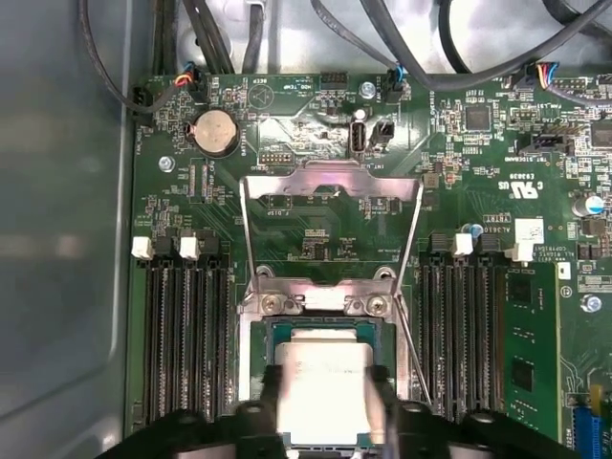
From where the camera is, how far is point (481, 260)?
16.5cm

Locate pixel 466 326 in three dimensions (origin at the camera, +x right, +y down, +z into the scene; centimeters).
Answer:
(7.2, 4.1, 16.8)

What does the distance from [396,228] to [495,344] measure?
67mm

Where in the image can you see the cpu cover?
[382,185]

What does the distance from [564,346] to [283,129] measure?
0.162 metres

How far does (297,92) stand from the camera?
0.180 meters

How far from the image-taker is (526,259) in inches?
5.98

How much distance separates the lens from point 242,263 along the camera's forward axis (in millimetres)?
175

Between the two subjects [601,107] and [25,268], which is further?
[601,107]

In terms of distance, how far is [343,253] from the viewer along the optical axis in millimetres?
174

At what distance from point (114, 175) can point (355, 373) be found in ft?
0.447

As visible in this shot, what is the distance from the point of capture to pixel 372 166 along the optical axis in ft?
0.578

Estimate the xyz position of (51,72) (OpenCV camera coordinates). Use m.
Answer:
(-0.085, -0.054, 0.126)

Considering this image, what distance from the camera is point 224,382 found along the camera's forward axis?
170mm

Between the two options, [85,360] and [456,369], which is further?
[456,369]

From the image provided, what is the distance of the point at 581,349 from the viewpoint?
0.168 meters

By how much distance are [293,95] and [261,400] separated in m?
0.133

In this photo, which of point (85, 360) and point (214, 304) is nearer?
point (85, 360)
